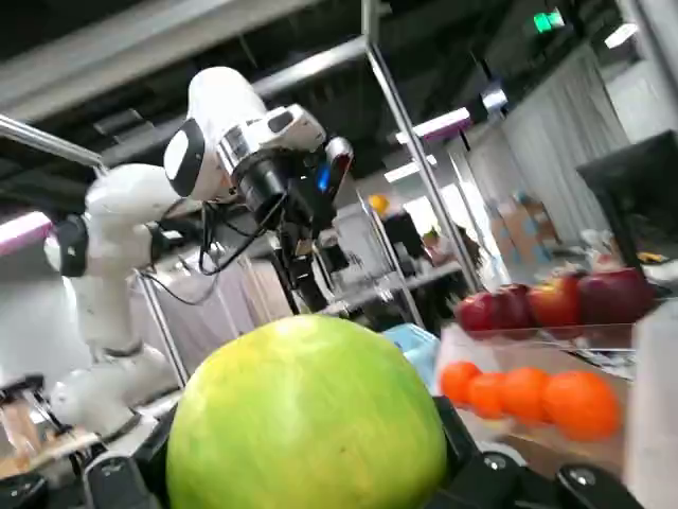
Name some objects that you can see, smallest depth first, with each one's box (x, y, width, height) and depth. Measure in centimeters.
orange fruit: [542, 371, 79, 70], 43.7 cm
red apple: [578, 268, 76, 56], 47.5 cm
orange fruit: [500, 367, 49, 59], 51.1 cm
red apple: [528, 275, 54, 64], 53.8 cm
orange fruit: [468, 373, 37, 46], 56.1 cm
red apple: [496, 284, 40, 55], 60.2 cm
orange fruit: [440, 362, 41, 44], 61.4 cm
red apple: [454, 292, 45, 47], 66.6 cm

